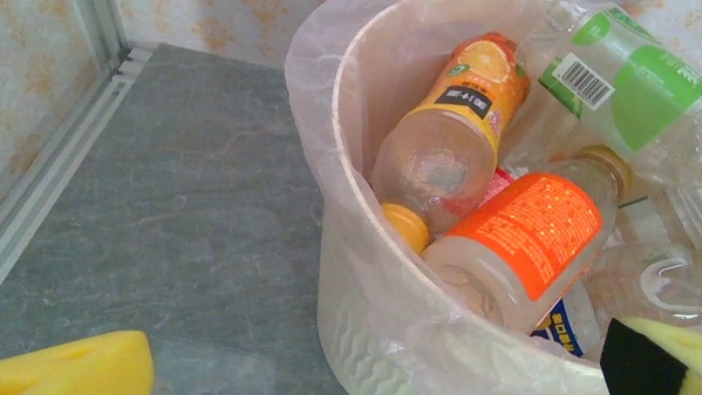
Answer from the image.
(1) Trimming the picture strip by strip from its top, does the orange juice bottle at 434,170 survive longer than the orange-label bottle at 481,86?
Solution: yes
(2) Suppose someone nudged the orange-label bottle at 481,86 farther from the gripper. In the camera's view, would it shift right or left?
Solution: right
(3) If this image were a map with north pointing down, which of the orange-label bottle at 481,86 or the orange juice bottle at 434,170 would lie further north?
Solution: the orange juice bottle
